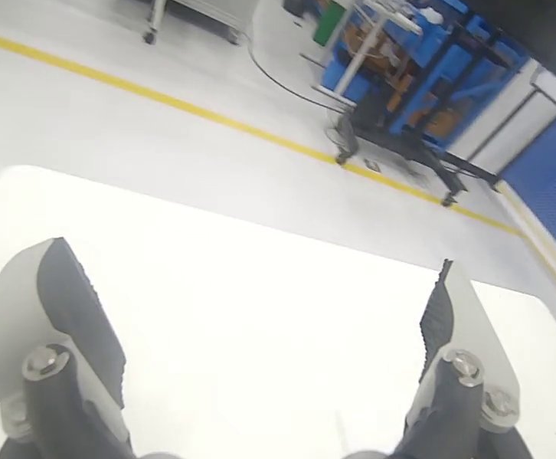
Operator: distance camera the point at (x=479, y=227)
Options: 1.6 meters | 2.8 meters
Robot: 2.8 meters
Operator: From the camera, how far is the point at (x=295, y=203)?
Options: 0.9 meters | 1.8 meters
Robot: 1.8 meters
Operator: How far does the point at (x=400, y=56) lie from the point of view of this shot?
Options: 3.0 meters | 1.6 meters | 0.9 meters | 0.5 meters
Robot: 3.0 meters
Operator: Find the distance between the point at (x=240, y=117) and the camera.
Options: 1.0 meters | 4.8 meters | 2.2 meters
Robot: 2.2 meters
